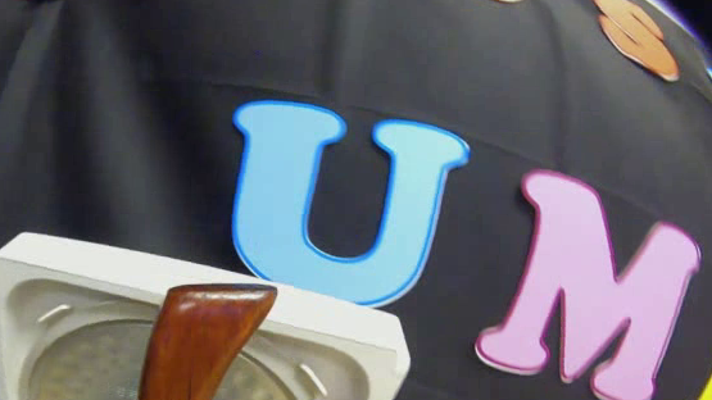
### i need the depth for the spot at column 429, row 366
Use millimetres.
Roughly 524 mm.

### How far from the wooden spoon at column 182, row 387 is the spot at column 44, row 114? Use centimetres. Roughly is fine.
That's roughly 68 cm.

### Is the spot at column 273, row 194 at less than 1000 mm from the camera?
yep

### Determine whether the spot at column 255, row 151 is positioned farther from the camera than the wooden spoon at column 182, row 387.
yep

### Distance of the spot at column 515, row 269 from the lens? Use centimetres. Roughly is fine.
54 cm or so.

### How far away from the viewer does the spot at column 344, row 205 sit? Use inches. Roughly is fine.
It's roughly 22 in from the lens.

